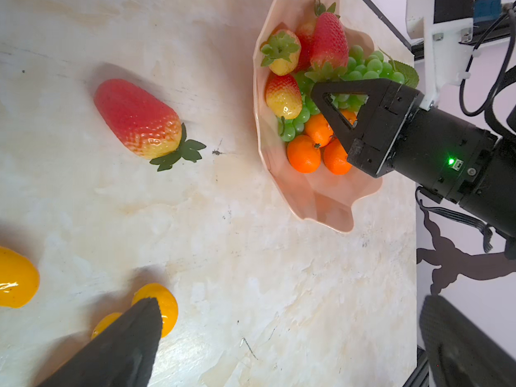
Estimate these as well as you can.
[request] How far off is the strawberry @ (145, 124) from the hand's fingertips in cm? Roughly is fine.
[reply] It's 15 centimeters.
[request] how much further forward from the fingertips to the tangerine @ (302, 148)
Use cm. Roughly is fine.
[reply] Estimated 22 centimeters.
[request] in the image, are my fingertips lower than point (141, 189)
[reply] Yes.
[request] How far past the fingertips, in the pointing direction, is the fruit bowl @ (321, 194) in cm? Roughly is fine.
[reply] The fruit bowl is 22 centimeters ahead.
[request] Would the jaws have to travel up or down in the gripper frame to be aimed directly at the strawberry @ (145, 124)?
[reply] Go up.
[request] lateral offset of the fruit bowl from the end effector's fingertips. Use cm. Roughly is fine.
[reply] Roughly 4 centimeters to the right.
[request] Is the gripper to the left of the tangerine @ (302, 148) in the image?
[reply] Yes
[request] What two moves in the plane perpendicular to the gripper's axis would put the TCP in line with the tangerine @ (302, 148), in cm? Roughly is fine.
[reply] It's 2 centimeters to the right and 4 centimeters down.
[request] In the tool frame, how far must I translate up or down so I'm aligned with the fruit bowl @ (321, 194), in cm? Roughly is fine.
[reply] You'd move 10 centimeters down.
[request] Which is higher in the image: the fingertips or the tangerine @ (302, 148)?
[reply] The tangerine @ (302, 148) is higher in the image.
